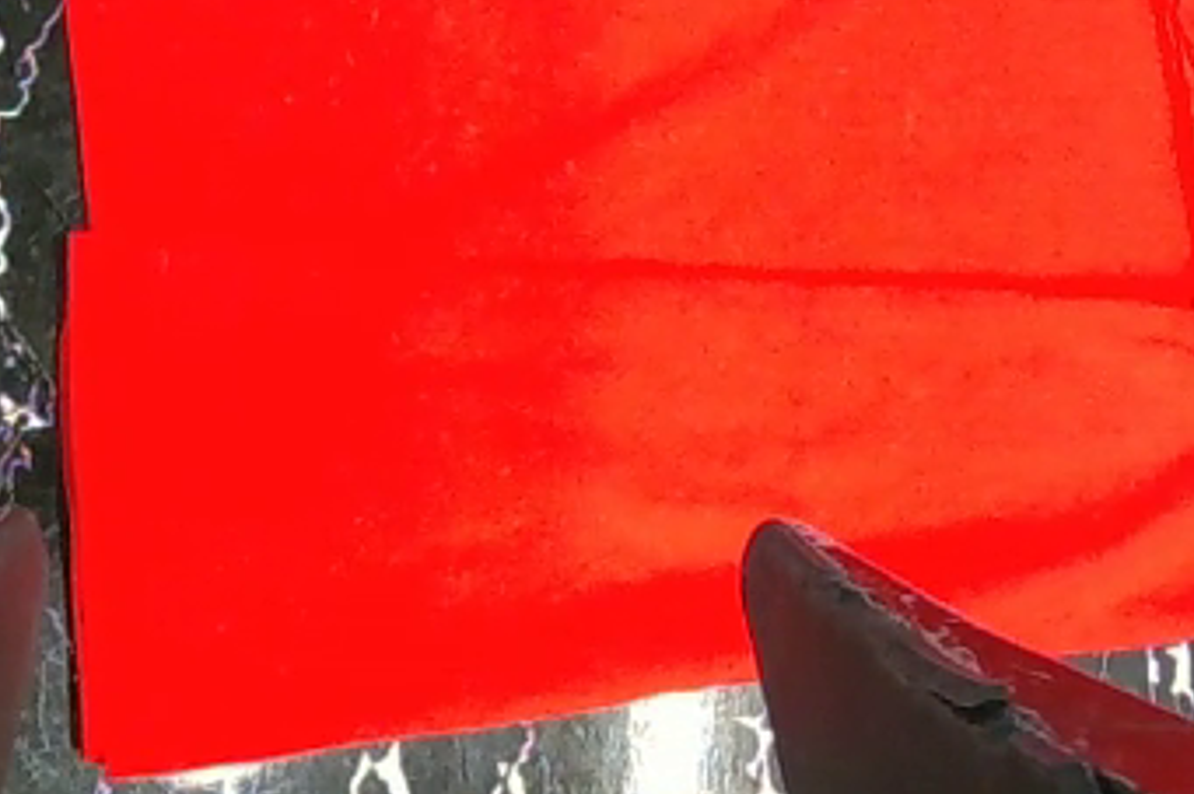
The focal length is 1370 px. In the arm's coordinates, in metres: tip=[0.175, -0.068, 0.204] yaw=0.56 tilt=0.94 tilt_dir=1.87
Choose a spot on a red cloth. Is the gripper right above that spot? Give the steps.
Red cloth: at (831, 22)
Where the gripper would land: (135, 466)
Error right in the picture ≈ 0.202 m
Error up in the picture ≈ 0.131 m
Picture right, in the arm's axes = (cos(yaw), sin(yaw)) = (cos(0.56), sin(0.56)) = (0.847, 0.531)
Picture up, in the arm's axes = (-sin(yaw), cos(yaw)) = (-0.531, 0.847)
Move = error right * picture right + error up * picture up = 0.202 * (0.847, 0.531) + 0.131 * (-0.531, 0.847) = (0.102, 0.218) m
Goal = tip + move = (0.175, -0.068) + (0.102, 0.218) = (0.277, 0.150) m
Distance to move = sqrt(0.102^2 + 0.218^2) = 0.241 m
Lined up (within 0.02 m)? 0.241 >= 0.02, so no
